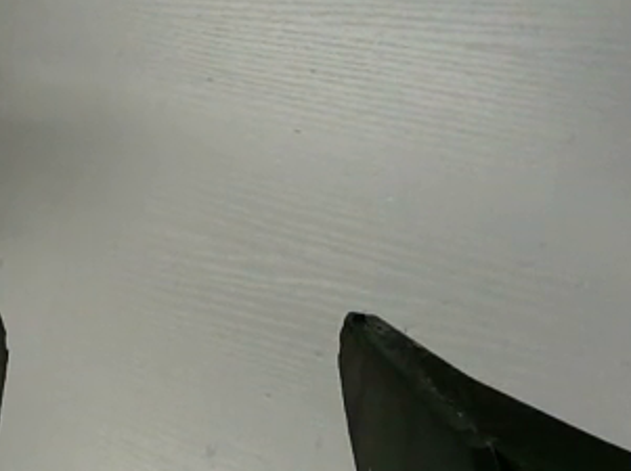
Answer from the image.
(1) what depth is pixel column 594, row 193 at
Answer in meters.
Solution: 0.305 meters
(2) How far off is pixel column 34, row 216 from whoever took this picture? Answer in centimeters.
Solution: 39.1 centimeters
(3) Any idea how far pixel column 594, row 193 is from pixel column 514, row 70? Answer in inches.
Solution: 2.1 inches
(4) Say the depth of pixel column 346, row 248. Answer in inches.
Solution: 13.2 inches
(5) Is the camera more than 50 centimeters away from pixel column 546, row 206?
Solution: no
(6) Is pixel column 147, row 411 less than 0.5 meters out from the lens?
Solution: yes
